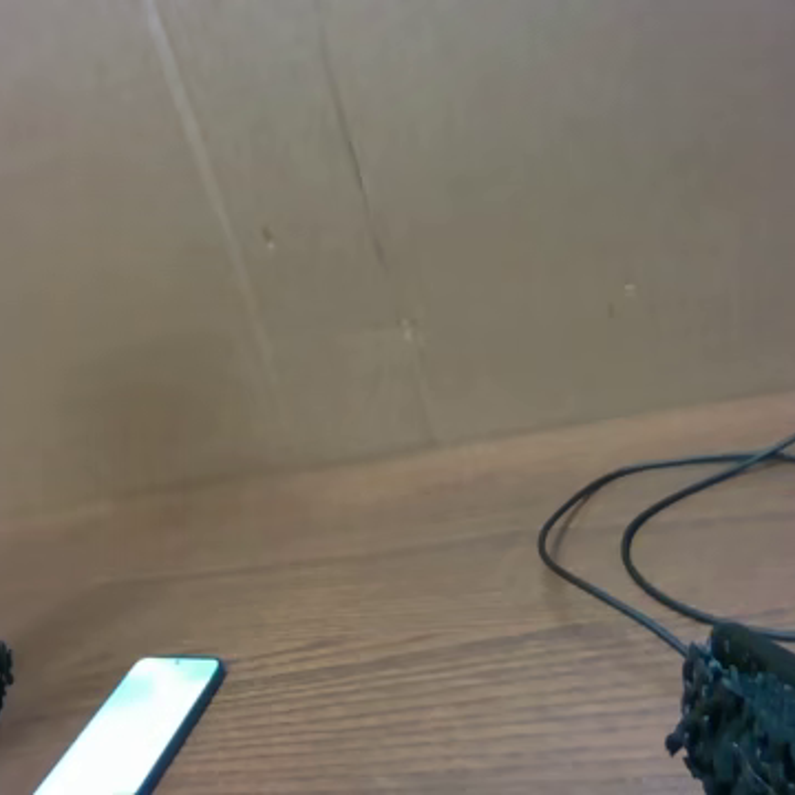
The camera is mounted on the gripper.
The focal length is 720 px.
Lining my fingers up with the phone takes a sideways move of fourteen centimetres to the left.
The axial distance from the jaws to the phone is twenty-two centimetres.
In the wrist camera frame, the gripper points at the phone by going down.
